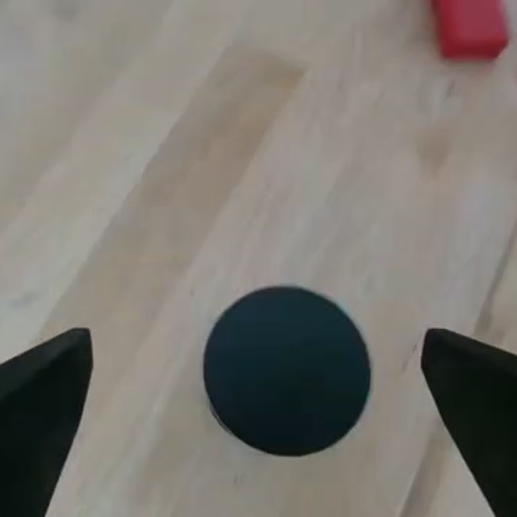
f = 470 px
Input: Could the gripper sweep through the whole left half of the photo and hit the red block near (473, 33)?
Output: No
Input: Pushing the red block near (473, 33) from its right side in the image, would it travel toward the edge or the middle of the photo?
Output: The middle
